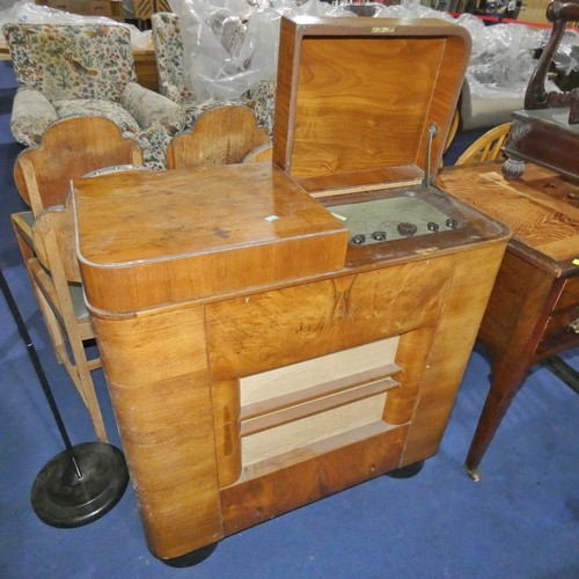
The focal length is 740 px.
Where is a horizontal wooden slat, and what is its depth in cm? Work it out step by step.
Pixel: (317, 390)
Edges: (241, 413), (400, 367)
Size in the image = √((400 − 241)² + (413 − 367)²) = 166 px
Actual size ≈ 34.1 cm
Depth = focal length × actual size ÷ size in the image = 740 × 34.1 ÷ 166 = 152.0 cm
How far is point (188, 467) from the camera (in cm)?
145.3
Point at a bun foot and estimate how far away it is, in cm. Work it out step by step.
Pixel: (191, 557)
Edges: (166, 564), (218, 543)
Size in the image = √((218 − 166)² + (564 − 543)²) = 56 px
Actual size ≈ 12.4 cm
Depth = focal length × actual size ÷ size in the image = 740 × 12.4 ÷ 56 = 163.9 cm
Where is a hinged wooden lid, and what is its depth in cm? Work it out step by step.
Pixel: (364, 97)
Edges: (273, 146), (470, 42)
Size in the image = √((470 − 273)² + (146 − 42)²) = 223 px
Actual size ≈ 45.8 cm
Depth = focal length × actual size ÷ size in the image = 740 × 45.8 ÷ 223 = 152.0 cm
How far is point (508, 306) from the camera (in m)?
1.653
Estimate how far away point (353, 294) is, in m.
1.399
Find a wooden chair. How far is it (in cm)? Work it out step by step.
Pixel: (46, 193)
Edges: (67, 119), (97, 434)
Size in the image = √((97 − 67)² + (434 − 119)²) = 316 px
Actual size ≈ 84.6 cm
Depth = focal length × actual size ÷ size in the image = 740 × 84.6 ÷ 316 = 198.1 cm
